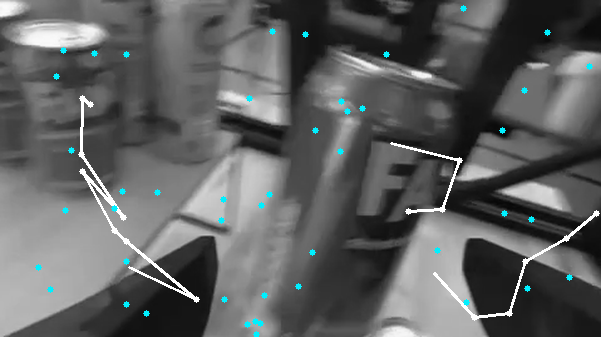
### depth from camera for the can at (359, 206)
About 15.1 cm

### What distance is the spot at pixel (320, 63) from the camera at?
About 18.0 cm

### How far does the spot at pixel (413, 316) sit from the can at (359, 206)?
About 37.3 cm

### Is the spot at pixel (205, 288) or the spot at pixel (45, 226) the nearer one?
The spot at pixel (205, 288)

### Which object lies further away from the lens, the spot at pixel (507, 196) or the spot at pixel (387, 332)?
The spot at pixel (507, 196)

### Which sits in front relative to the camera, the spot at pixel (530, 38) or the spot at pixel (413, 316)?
The spot at pixel (530, 38)

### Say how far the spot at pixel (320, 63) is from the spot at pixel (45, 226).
About 24.3 cm

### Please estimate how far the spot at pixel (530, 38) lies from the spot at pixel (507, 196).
About 61.3 cm

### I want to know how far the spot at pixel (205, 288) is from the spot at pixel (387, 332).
About 23.0 cm

